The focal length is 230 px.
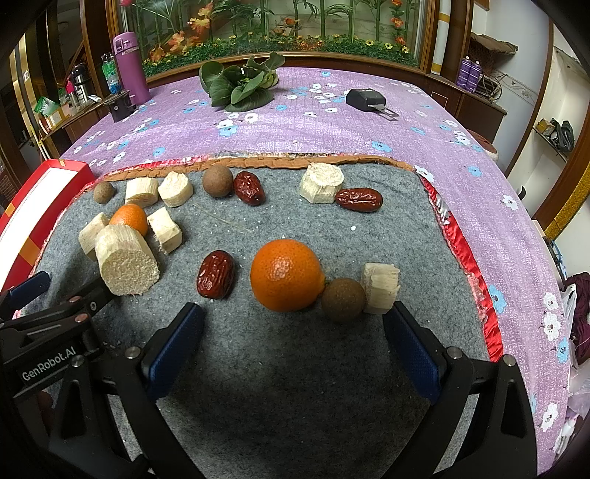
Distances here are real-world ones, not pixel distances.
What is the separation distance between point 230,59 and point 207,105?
92.1 cm

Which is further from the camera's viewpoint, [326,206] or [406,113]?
[406,113]

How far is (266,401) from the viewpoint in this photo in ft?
0.282

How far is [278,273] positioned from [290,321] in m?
0.031

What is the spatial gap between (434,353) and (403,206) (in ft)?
0.384

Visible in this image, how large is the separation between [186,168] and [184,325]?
0.148 metres

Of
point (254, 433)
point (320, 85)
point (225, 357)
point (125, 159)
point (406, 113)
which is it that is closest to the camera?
point (254, 433)

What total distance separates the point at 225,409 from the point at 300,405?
0.035 meters

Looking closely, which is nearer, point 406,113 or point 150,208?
point 150,208

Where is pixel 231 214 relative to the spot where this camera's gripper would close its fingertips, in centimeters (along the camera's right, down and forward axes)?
(-4.4, -5.6, 2.4)

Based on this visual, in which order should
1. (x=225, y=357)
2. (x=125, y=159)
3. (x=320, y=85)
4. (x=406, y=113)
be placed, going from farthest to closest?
(x=320, y=85)
(x=406, y=113)
(x=125, y=159)
(x=225, y=357)

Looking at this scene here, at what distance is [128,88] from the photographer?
14.02 inches

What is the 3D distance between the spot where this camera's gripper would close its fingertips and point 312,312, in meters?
0.019

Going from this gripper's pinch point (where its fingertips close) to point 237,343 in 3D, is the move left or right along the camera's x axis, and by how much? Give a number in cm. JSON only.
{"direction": "left", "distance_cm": 2.8}

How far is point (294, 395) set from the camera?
88mm

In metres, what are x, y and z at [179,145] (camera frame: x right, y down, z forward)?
(-0.135, -0.116, 0.228)

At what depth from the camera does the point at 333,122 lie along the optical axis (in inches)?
9.87

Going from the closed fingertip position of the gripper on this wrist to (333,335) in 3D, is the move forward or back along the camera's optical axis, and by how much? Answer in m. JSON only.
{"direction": "back", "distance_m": 0.024}

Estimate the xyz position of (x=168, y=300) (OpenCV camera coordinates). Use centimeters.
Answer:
(-7.2, 3.3, 11.5)

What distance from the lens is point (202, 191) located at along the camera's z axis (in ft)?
0.540

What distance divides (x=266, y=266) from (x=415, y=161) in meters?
0.199

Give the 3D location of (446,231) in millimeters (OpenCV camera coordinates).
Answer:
(112, -8, 138)

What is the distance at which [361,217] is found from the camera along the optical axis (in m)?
0.149

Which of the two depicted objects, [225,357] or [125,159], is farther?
[125,159]

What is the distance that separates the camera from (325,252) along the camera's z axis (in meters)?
0.134

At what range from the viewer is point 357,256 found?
0.432 feet

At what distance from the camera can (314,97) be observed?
31.2 cm
